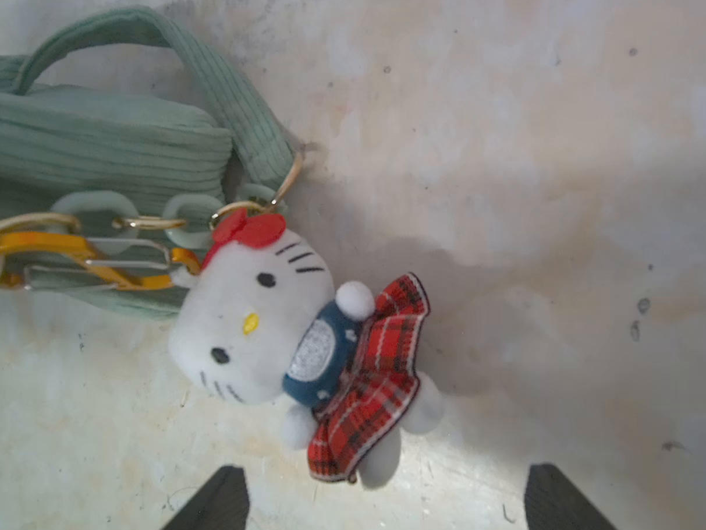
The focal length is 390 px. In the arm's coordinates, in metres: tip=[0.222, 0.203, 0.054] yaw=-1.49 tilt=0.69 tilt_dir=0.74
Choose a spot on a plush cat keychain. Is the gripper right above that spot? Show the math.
Plush cat keychain: pixel (269, 334)
Spot straight below the gripper: (443, 413)
Gap right in the picture ≈ -0.037 m
Gap up in the picture ≈ 0.028 m
Picture right, in the arm's axes = (cos(yaw), sin(yaw)) = (cos(-1.49), sin(-1.49)) = (0.081, -0.997)
Picture up, in the arm's axes = (-sin(yaw), cos(yaw)) = (0.997, 0.081)
Move = gap right * picture right + gap up * picture up = -0.037 * (0.081, -0.997) + 0.028 * (0.997, 0.081) = (0.025, 0.039) m
New position = tip + move = (0.222, 0.203) + (0.025, 0.039) = (0.247, 0.242) m
Distance to move = sqrt(0.025^2 + 0.039^2) = 0.046 m
Lined up (within 0.02 m)? 0.046 >= 0.02, so no
